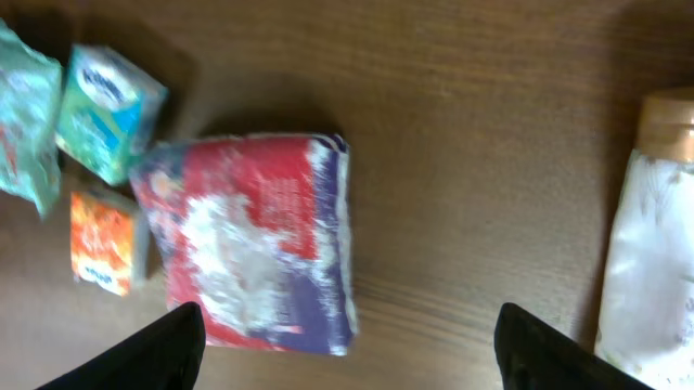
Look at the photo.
What depth would a depth sensor at the camera report for the spot at pixel 253,26? Give it in meters. Just the number.

0.218

Is it the spot at pixel 111,322 or the spot at pixel 135,274 that's farther from the camera?

spot at pixel 111,322

Determine whether the spot at pixel 638,189 or the spot at pixel 545,282 is closer to the camera.

spot at pixel 638,189

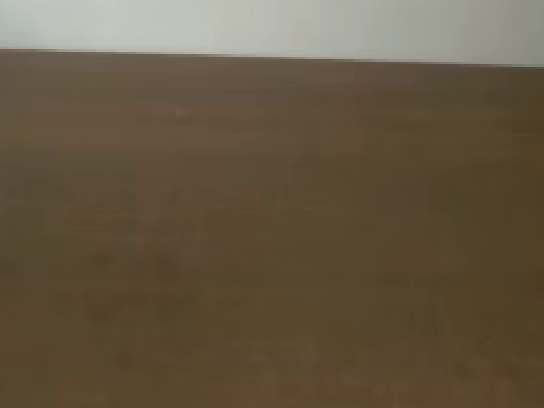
What depth would a depth sensor at the camera report for the spot at pixel 48,58? Give it in meters. Just the number.

0.599

Is it the spot at pixel 265,377 or the spot at pixel 359,255 that's farther from the camera?

spot at pixel 359,255

Determine whether the spot at pixel 164,226 or the spot at pixel 144,342 is closer to the camera.

spot at pixel 144,342

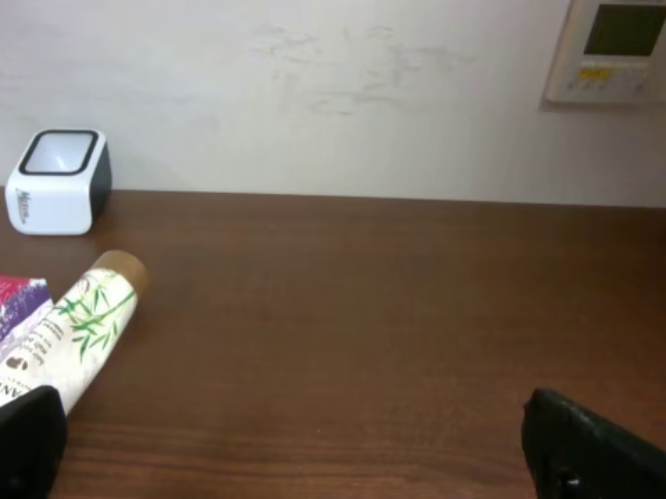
What depth would a depth sensor at the camera report for the spot at pixel 201,291? Give it in meters. Just the number.

0.410

Is it the spot at pixel 425,31 or the spot at pixel 465,298 that's farther from the camera?

spot at pixel 425,31

Determine whether the spot at pixel 437,209 or the spot at pixel 95,154 is closer to the camera.

spot at pixel 95,154

